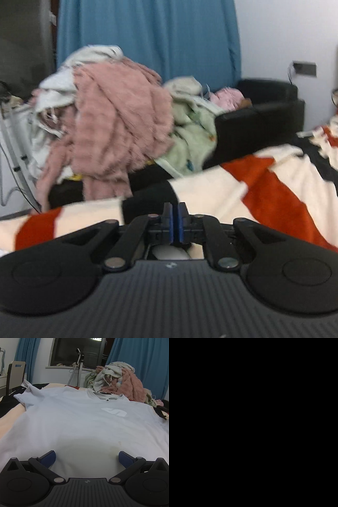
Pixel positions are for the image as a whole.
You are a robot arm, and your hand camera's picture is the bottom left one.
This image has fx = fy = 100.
viewer distance to the surface at x=132, y=468:
6.9 centimeters
sensor-to-surface at x=91, y=447 distance:
15.9 centimeters
the surface at x=62, y=369-the surface at x=13, y=410 closer to camera:
the surface at x=13, y=410
